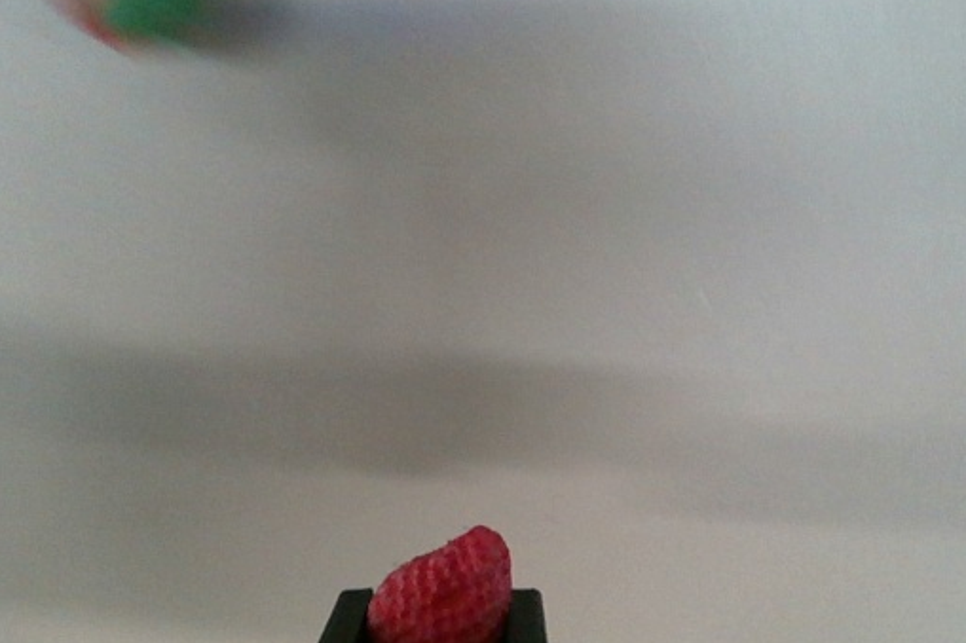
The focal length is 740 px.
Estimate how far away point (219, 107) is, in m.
0.189
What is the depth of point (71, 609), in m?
0.293
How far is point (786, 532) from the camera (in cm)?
23.6
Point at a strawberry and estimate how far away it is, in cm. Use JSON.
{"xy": [439, 613], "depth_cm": 13.9}
